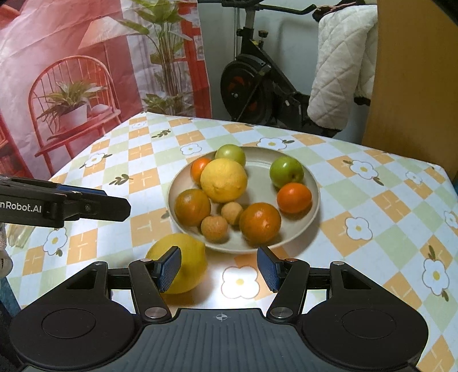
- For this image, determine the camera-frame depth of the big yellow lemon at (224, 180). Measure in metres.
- 0.243 metres
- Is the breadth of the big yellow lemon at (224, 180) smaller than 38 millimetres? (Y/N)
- N
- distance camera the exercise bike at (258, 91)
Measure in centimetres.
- 112.6 centimetres
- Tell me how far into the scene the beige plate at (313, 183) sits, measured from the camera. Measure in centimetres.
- 26.6 centimetres
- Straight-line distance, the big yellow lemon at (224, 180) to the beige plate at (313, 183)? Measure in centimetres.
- 12.3 centimetres
